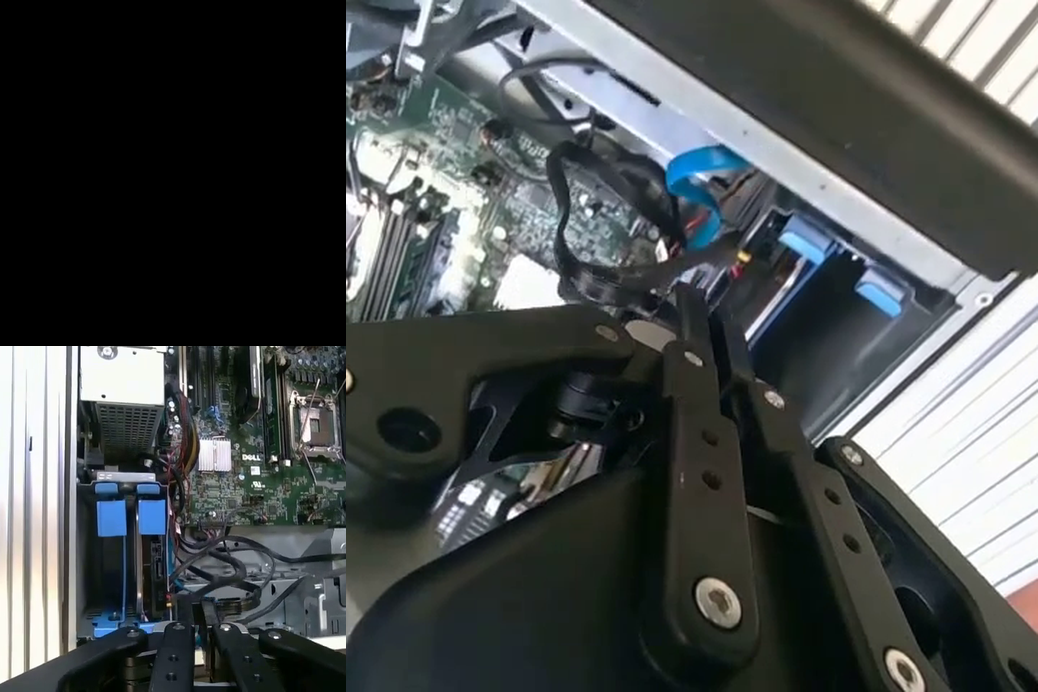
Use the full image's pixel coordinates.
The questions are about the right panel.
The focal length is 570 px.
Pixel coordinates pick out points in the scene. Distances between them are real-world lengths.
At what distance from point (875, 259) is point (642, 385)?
0.366 ft

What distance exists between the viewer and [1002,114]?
15.6 centimetres

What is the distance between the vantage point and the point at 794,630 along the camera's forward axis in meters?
0.07

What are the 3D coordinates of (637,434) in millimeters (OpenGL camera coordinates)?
(-10, -17, -108)

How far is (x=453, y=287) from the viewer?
401 millimetres

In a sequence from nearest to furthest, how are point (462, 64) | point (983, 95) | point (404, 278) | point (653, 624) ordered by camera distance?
1. point (653, 624)
2. point (983, 95)
3. point (462, 64)
4. point (404, 278)

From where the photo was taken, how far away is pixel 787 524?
9.3 cm

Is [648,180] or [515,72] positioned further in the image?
[648,180]

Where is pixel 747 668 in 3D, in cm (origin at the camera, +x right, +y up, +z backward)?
(0.6, -3.7, -6.6)

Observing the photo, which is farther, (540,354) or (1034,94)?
(1034,94)

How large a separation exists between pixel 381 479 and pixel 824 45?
14.6 cm

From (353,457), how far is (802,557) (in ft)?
0.20

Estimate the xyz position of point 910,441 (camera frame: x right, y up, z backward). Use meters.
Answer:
(0.158, -0.069, -0.413)

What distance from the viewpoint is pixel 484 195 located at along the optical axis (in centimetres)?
36.0

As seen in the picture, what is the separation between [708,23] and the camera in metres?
0.15

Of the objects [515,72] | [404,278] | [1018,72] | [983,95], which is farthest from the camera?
[404,278]

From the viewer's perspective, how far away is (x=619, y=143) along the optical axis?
33.1 cm

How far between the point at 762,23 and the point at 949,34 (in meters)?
0.18

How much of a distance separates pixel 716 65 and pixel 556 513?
13.1cm

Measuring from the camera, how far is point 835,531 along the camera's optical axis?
85 mm

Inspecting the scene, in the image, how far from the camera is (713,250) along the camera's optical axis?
0.19m

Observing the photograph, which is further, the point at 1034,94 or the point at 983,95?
the point at 1034,94
